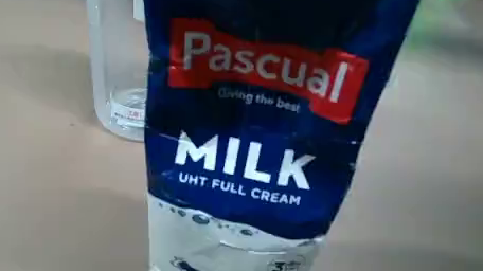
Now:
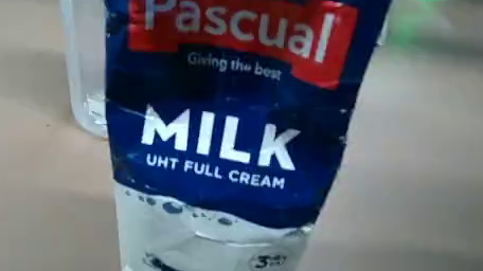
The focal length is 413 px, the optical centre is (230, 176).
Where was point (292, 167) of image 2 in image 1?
[308, 187]
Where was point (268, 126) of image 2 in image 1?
[287, 151]
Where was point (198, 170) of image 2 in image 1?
[224, 188]
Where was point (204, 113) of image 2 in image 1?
[231, 139]
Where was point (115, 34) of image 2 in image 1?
[158, 74]
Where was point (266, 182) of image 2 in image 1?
[284, 199]
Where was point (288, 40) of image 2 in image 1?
[307, 81]
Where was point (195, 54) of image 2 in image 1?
[225, 89]
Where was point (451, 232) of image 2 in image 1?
[455, 235]
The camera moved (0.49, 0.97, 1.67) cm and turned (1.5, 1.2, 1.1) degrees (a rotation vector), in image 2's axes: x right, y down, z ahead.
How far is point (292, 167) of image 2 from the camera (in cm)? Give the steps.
In image 1: (308, 187)
Lens distortion: small
Without the rotation = (308, 187) rotated by (-1.5, -1.2, -1.1) degrees = (299, 196)
Shift in y = 196 − 167 = 29 px
Pixels from centre = 196 − 176 = 20 px
Depth = (focal length × move down − pixels from centre × move ahead) ÷ shift = (413 × 0.97 − 20 × 1.67) ÷ 29 = (400.61 − 33.4) ÷ 29 = 367.21 ÷ 29 = 12.7 cm
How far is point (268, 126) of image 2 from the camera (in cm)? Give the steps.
In image 1: (287, 151)
Lens distortion: small
Without the rotation = (287, 151) rotated by (-1.5, -1.2, -1.1) degrees = (278, 161)
Shift in y = 161 − 126 = 35 px
Pixels from centre = 161 − 176 = -15 px
Depth = (focal length × move down − pixels from centre × move ahead) ÷ shift = (413 × 0.97 − (-15) × 1.67) ÷ 35 = (400.61 − (-25.05)) ÷ 35 = 425.66 ÷ 35 = 12.2 cm
